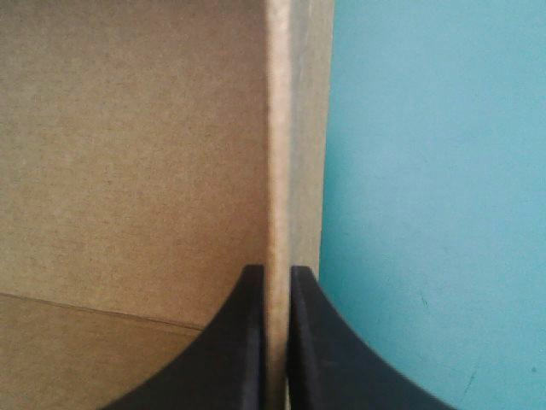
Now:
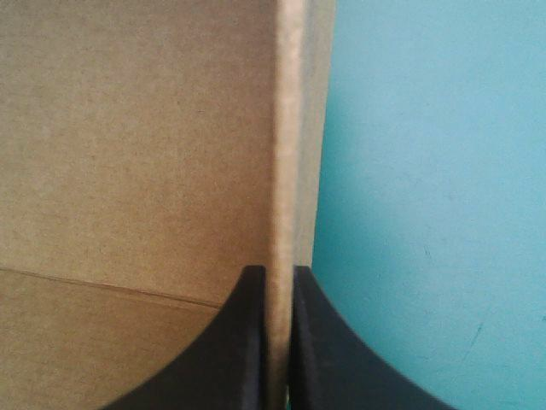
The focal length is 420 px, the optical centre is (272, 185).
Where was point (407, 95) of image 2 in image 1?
[407, 151]
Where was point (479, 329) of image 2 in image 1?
[472, 378]
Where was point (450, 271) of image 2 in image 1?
[446, 319]
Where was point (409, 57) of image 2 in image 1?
[409, 117]
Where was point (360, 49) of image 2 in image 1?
[365, 108]
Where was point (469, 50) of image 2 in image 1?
[465, 114]
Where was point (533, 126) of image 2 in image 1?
[524, 186]
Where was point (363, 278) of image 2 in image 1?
[362, 323]
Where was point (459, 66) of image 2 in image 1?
[455, 128]
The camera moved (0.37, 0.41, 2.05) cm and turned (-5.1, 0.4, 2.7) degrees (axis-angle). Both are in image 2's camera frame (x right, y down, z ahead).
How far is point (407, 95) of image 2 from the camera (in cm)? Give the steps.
Same point in image 1: (407, 151)
Lens distortion: small
Corrected for the turn = (407, 151) rotated by (5.1, -0.4, -2.7) degrees = (403, 107)
Parallax in y = 107 - 95 = 12 px
Pixels from centre = 107 - 185 = -78 px
Depth = (focal length × move down - pixels from centre × move ahead) / parallax = (420 × 0.41 - (-78) × 2.05) / 12 = (172.2 - (-159.9)) / 12 = 332.1 / 12 = 27.7 cm
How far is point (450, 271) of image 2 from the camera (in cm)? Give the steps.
Same point in image 1: (446, 319)
Lens distortion: small
Corrected for the turn = (446, 319) rotated by (5.1, -0.4, -2.7) degrees = (444, 271)
Parallax in x = 444 - 450 = -6 px, too small to triangulate
Estimated depth ≈ 26.4 cm
